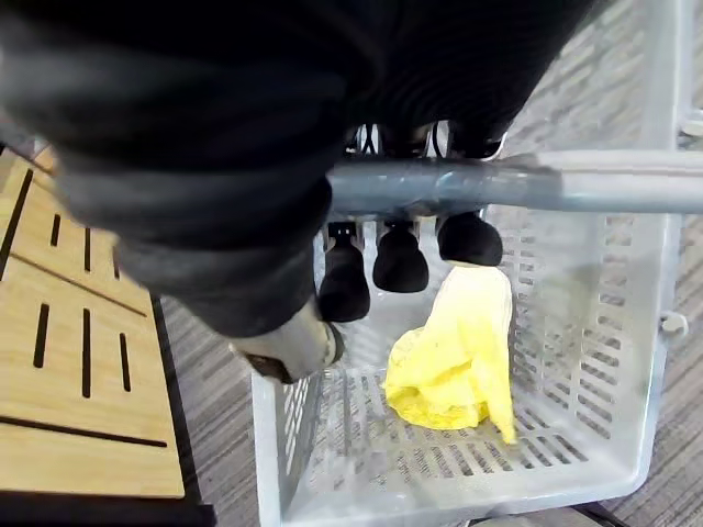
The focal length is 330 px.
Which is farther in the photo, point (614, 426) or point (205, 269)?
point (614, 426)

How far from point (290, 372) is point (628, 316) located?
249 millimetres

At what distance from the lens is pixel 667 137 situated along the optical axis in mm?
179

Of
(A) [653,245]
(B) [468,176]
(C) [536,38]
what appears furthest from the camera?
(A) [653,245]

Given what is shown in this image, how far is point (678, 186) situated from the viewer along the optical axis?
9.4cm

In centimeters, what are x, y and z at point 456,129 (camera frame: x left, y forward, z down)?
(-2.7, 8.0, -3.5)

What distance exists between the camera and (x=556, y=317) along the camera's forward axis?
290 mm

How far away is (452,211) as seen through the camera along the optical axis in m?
0.097

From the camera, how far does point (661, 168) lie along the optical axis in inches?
3.67

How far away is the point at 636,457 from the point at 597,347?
75mm

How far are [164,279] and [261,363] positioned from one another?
0.122 feet

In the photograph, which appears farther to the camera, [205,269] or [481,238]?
[481,238]

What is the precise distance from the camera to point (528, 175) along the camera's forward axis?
0.275 feet

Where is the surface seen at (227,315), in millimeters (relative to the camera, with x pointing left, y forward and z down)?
(24, 69, 8)

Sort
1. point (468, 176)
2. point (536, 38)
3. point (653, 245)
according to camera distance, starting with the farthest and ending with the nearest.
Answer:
point (653, 245)
point (468, 176)
point (536, 38)

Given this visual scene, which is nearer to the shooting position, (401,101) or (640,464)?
(401,101)

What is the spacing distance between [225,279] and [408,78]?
0.162 ft

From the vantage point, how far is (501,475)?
23.2cm

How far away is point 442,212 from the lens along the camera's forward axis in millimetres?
98

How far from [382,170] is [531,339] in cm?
30.0

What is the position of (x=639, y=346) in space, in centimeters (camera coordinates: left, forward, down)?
(-19.7, 22.0, 4.7)

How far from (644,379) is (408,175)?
24.4 cm

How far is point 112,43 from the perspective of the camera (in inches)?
1.52
